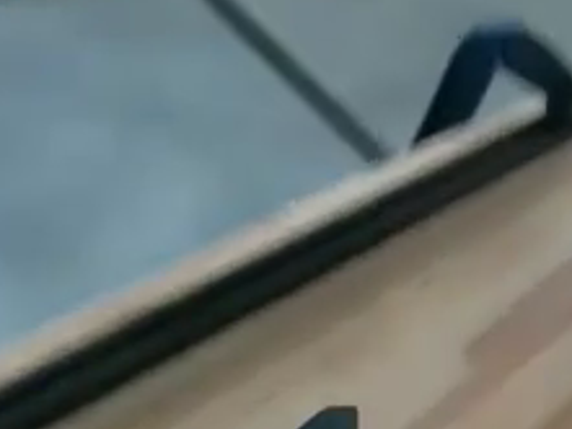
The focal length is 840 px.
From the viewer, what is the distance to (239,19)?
2127mm

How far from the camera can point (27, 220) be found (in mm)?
1570

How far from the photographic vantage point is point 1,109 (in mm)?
1746

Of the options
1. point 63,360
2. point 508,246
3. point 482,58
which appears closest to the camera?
point 63,360

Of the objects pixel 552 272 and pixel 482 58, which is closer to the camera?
pixel 552 272

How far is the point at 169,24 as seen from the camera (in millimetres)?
2044

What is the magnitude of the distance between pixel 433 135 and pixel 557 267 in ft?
0.579

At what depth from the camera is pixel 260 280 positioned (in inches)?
16.00

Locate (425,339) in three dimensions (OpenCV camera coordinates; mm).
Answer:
(70, 63, 413)

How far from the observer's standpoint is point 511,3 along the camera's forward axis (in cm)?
247.7

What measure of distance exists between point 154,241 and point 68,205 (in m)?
0.166

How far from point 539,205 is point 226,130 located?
4.517 feet

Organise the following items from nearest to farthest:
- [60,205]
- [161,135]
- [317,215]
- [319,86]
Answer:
[317,215], [60,205], [161,135], [319,86]

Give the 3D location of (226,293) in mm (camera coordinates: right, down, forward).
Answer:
(-26, 37, 398)

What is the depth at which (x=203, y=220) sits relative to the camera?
1.649 m

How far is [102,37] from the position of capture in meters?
1.962

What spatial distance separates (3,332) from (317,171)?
0.707 m

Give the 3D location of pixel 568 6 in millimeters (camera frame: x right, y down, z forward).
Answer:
(868, -641, 2545)

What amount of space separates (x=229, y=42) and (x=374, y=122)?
387mm

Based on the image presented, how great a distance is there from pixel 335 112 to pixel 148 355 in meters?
1.633

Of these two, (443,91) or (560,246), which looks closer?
(560,246)

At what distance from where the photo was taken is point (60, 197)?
5.308ft

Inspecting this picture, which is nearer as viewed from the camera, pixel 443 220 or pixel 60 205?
pixel 443 220
